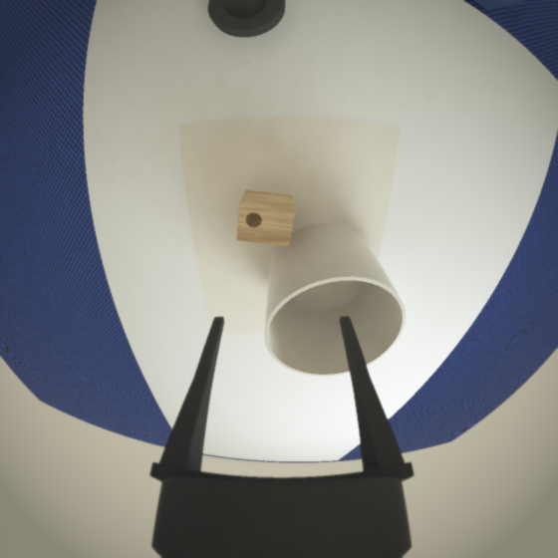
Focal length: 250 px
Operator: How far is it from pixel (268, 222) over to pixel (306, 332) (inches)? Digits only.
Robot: 8
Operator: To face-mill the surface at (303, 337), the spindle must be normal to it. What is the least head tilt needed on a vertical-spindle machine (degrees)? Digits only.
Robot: 89
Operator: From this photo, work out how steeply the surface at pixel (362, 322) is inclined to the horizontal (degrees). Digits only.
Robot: 89
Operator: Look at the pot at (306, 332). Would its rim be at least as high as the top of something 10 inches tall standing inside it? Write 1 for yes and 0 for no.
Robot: 0
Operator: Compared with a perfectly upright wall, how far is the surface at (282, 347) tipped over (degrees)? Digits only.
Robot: 0
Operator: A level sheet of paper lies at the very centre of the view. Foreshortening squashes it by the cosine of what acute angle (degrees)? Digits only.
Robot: 35
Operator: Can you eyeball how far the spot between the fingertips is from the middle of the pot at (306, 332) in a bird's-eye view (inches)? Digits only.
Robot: 5
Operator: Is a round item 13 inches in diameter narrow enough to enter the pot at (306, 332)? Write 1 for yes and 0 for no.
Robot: 0
